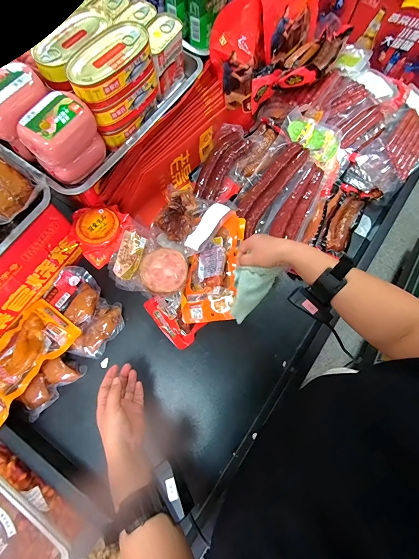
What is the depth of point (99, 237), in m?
0.538
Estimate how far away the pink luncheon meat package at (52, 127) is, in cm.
41.6
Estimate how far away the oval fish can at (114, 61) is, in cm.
41.7
